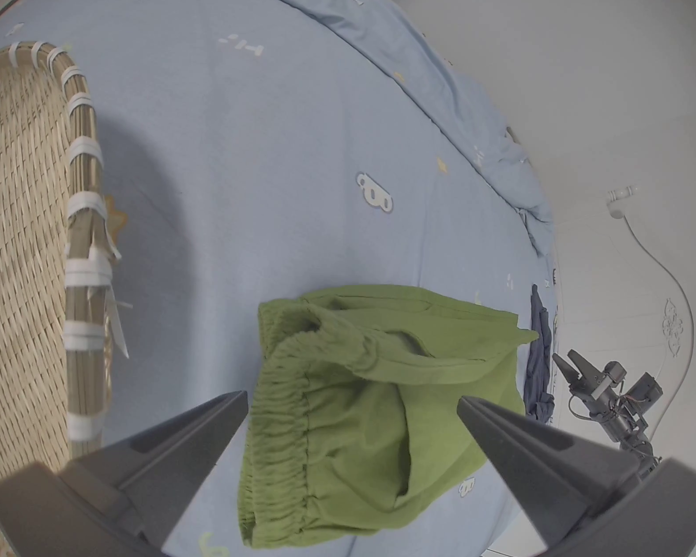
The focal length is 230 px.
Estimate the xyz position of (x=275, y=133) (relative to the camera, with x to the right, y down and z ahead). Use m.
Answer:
(-0.064, -0.128, 0.176)

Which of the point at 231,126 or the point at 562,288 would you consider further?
the point at 562,288

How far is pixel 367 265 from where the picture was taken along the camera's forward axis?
20.9 centimetres

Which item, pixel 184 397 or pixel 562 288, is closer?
pixel 184 397

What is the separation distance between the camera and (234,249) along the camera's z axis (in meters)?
0.144

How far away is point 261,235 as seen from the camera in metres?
0.157

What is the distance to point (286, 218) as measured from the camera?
170 mm

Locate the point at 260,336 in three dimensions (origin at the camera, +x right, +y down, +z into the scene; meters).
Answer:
(-0.057, 0.037, 0.142)

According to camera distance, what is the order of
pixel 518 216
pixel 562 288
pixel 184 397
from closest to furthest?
pixel 184 397 < pixel 518 216 < pixel 562 288

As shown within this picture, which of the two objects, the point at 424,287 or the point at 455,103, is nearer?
the point at 424,287

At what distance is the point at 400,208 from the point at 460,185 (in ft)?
0.678

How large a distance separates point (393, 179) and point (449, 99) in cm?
31.8

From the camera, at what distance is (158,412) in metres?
0.098

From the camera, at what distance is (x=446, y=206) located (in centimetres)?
32.0

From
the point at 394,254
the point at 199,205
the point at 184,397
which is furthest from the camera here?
the point at 394,254

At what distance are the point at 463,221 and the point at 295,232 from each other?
0.295 metres

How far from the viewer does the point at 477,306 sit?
0.316m

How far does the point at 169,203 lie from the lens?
12.2 cm

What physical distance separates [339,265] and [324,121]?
0.155 metres

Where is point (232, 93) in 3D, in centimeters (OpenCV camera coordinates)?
(-10.3, -16.5, 15.7)

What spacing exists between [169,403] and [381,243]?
8.47 inches

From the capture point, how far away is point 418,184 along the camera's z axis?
286 mm

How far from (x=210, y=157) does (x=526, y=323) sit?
2.326ft
